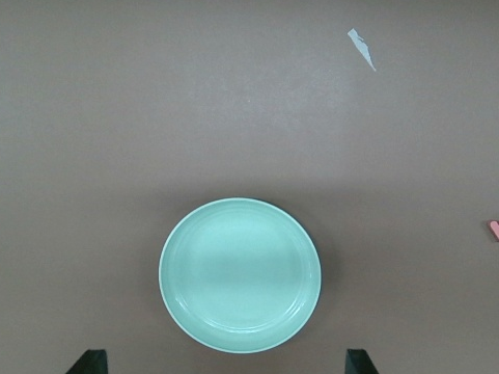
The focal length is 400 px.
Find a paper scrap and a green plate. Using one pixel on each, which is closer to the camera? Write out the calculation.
Paper scrap: at (357, 39), depth ≈ 46.2 cm
Green plate: at (240, 271), depth ≈ 51.4 cm
Compare the depths: 46.2 < 51.4
Answer: paper scrap
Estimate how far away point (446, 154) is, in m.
0.479
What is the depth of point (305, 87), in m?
0.475
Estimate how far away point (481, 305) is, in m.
0.509
